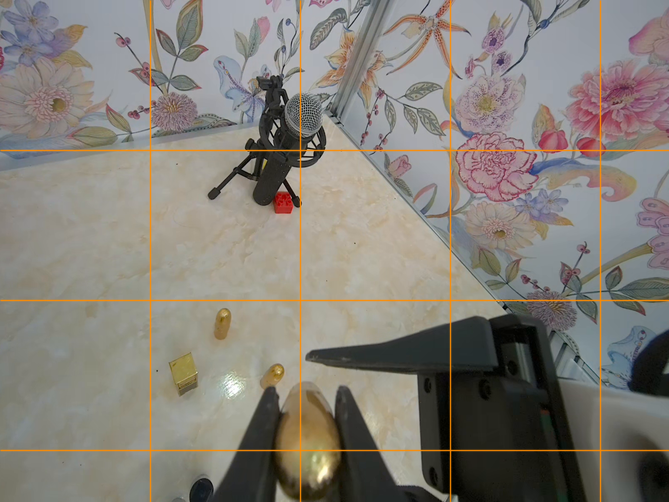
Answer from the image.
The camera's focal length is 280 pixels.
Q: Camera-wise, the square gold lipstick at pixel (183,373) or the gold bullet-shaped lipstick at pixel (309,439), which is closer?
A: gold bullet-shaped lipstick
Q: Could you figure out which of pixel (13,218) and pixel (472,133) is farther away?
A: pixel (472,133)
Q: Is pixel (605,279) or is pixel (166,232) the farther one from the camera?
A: pixel (605,279)
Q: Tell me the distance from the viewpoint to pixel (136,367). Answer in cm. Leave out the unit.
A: 32.8
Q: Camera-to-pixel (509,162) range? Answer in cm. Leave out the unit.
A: 61.0
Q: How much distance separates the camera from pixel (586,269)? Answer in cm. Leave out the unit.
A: 58.6
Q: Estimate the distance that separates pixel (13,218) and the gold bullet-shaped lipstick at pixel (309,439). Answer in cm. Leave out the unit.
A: 52.8
